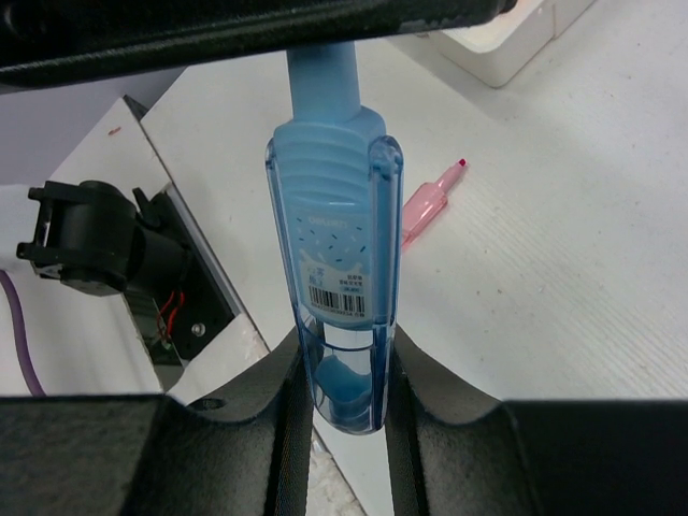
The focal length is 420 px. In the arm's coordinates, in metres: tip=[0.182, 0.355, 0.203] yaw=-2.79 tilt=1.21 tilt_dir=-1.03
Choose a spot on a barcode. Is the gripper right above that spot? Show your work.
Barcode: pixel (333, 301)
Spot straight below the gripper: (463, 354)
Offset right in the picture ≈ 0.022 m, after correcting for the viewing angle (in raw pixels, the point is left of the landing spot)
Offset up in the picture ≈ -0.006 m, after correcting for the viewing angle (in raw pixels, the point is above the landing spot)
Picture right, in the arm's axes = (cos(yaw), sin(yaw)) = (cos(-2.79), sin(-2.79)) = (-0.939, -0.344)
Picture up, in the arm's axes = (-sin(yaw), cos(yaw)) = (0.344, -0.939)
Move = offset right × picture right + offset up × picture up = 0.022 × (-0.939, -0.344) + (-0.006) × (0.344, -0.939) = (-0.023, -0.002) m
Goal = tip + move = (0.182, 0.355) + (-0.023, -0.002) = (0.159, 0.353) m
Length of the move = √((-0.023)² + (-0.002)²) = 0.023 m
Lined up (within 0.02 m)? 0.023 ≥ 0.02, so no
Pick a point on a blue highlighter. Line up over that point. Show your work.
Blue highlighter: pixel (333, 160)
Spot straight below the gripper: (463, 354)
Offset right in the picture ≈ 0.032 m, after correcting for the viewing angle (in raw pixels, the point is left of the landing spot)
Offset up in the picture ≈ 0.016 m
Picture right, in the arm's axes = (cos(yaw), sin(yaw)) = (cos(-2.79), sin(-2.79)) = (-0.939, -0.344)
Picture up, in the arm's axes = (-sin(yaw), cos(yaw)) = (0.344, -0.939)
Move = offset right × picture right + offset up × picture up = 0.032 × (-0.939, -0.344) + 0.016 × (0.344, -0.939) = (-0.025, -0.026) m
Goal = tip + move = (0.182, 0.355) + (-0.025, -0.026) = (0.157, 0.329) m
Length of the move = √((-0.025)² + (-0.026)²) = 0.036 m
Lined up to begin with (within 0.02 m)? 0.036 ≥ 0.02, so no
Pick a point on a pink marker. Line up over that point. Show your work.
Pink marker: pixel (428, 201)
Spot straight below the gripper: (463, 354)
Offset right in the picture ≈ -0.018 m
Offset up in the picture ≈ 0.124 m
Picture right, in the arm's axes = (cos(yaw), sin(yaw)) = (cos(-2.79), sin(-2.79)) = (-0.939, -0.344)
Picture up, in the arm's axes = (-sin(yaw), cos(yaw)) = (0.344, -0.939)
Move = offset right × picture right + offset up × picture up = -0.018 × (-0.939, -0.344) + 0.124 × (0.344, -0.939) = (0.060, -0.110) m
Goal = tip + move = (0.182, 0.355) + (0.060, -0.110) = (0.242, 0.245) m
Length of the move = √(0.060² + (-0.110)²) = 0.125 m
Lined up to begin with (within 0.02 m)? 0.125 ≥ 0.02, so no
